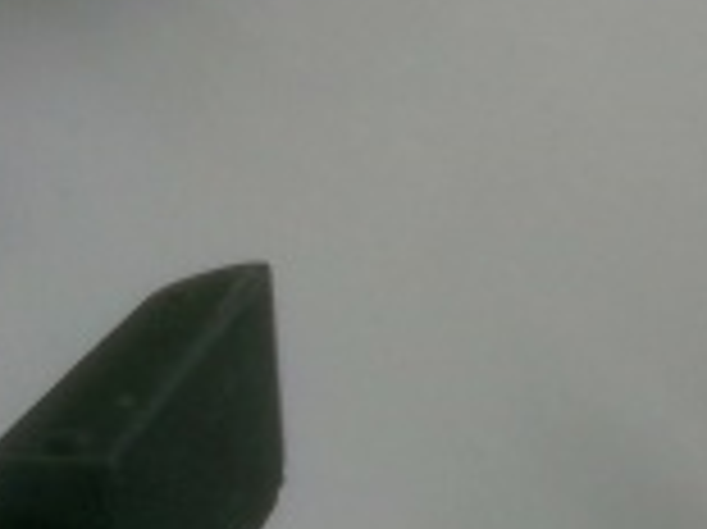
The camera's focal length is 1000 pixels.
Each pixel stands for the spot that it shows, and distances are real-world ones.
distance pixel (x=61, y=403) to pixel (x=57, y=125) = 23.8 centimetres
pixel (x=444, y=367) distance from viewpoint = 22.3 centimetres
range to pixel (x=193, y=499) = 8.1 centimetres
spatial distance pixel (x=193, y=499) to pixel (x=672, y=298) = 16.4 centimetres
more remote of pixel (x=61, y=403) and pixel (x=57, y=125) = Pixel (x=57, y=125)
pixel (x=672, y=298) camera range = 22.0 centimetres
pixel (x=385, y=230) depth estimate = 25.2 centimetres
